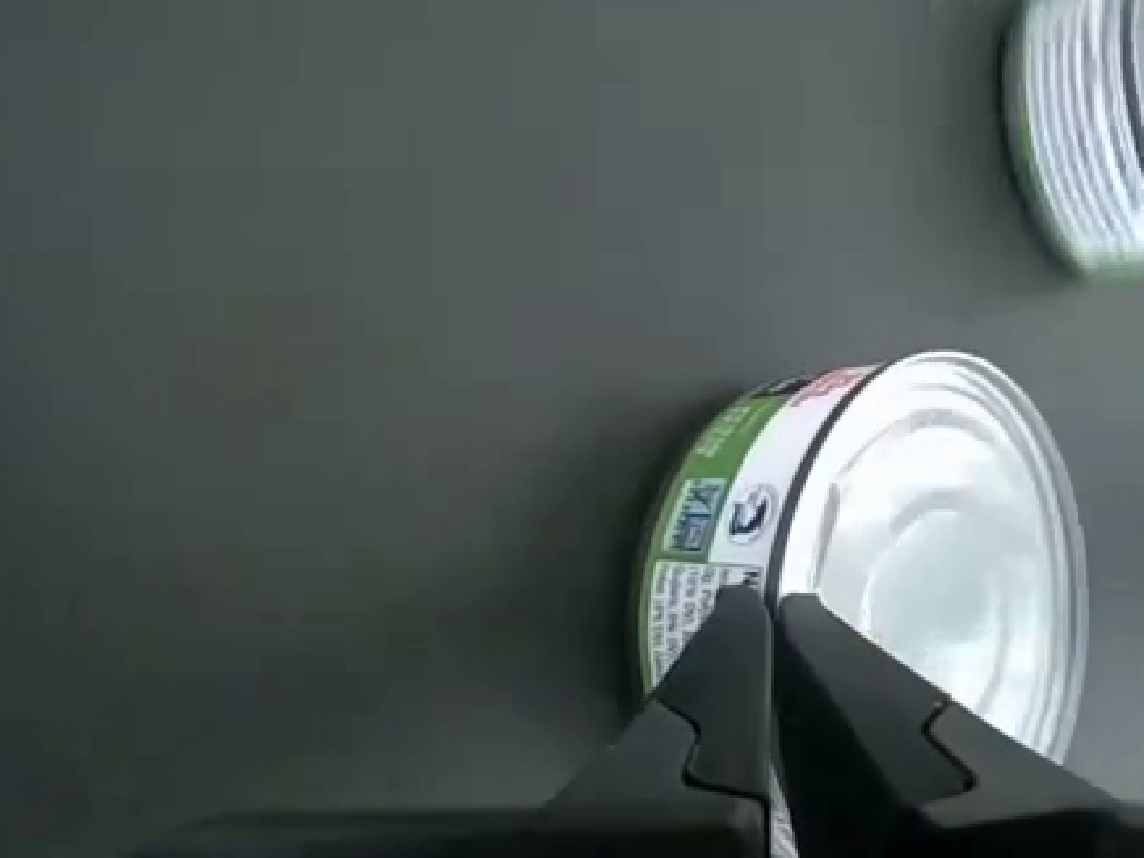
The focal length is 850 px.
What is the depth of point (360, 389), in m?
0.103
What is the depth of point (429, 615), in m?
0.108
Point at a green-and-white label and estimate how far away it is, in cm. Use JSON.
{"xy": [712, 539], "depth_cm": 11.7}
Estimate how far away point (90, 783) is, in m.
0.084
